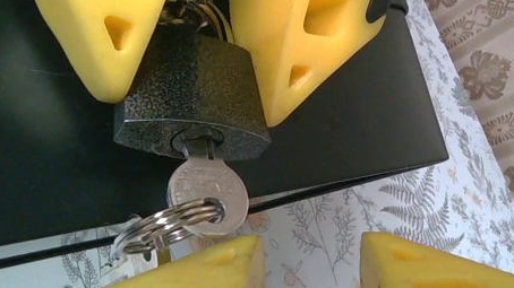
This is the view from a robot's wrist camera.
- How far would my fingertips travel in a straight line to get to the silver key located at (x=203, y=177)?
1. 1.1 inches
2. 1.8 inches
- 1
